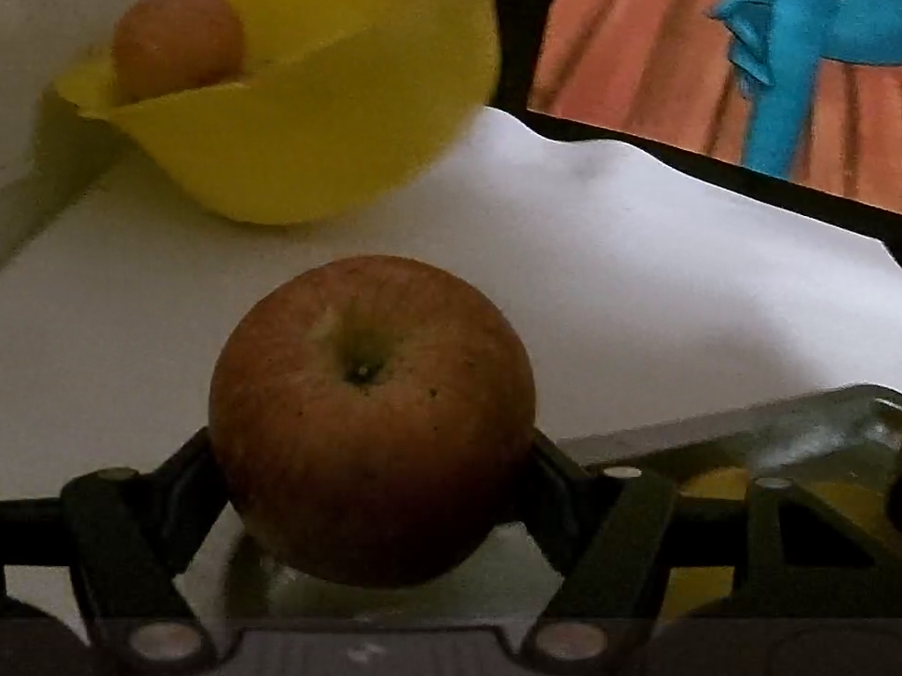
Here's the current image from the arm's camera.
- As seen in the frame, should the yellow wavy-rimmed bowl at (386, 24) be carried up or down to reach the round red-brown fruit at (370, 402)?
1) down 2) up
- 1
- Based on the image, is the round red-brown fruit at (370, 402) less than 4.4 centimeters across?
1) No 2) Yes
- 1
